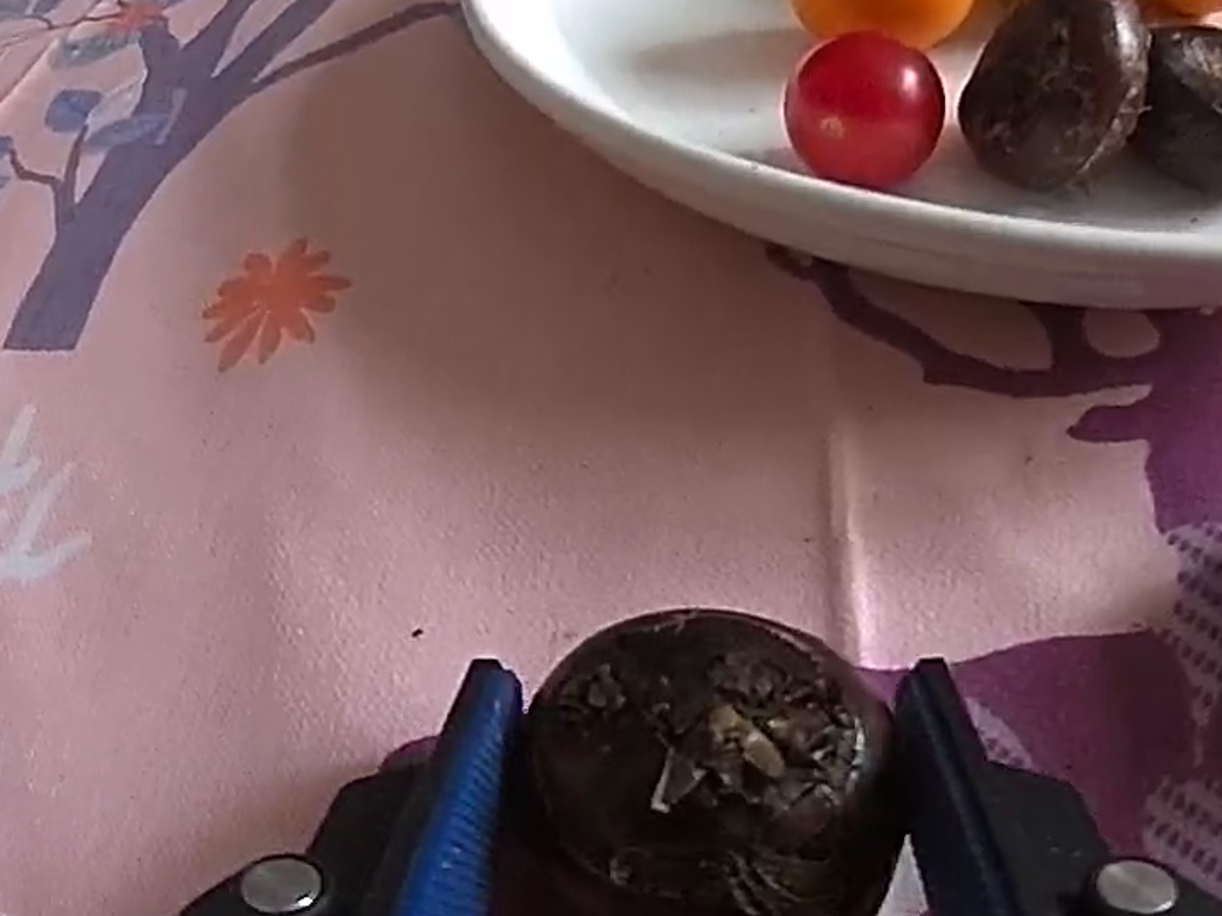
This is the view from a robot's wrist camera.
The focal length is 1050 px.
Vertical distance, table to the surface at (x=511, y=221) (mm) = 0
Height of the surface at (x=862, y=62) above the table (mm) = 33
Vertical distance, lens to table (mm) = 126
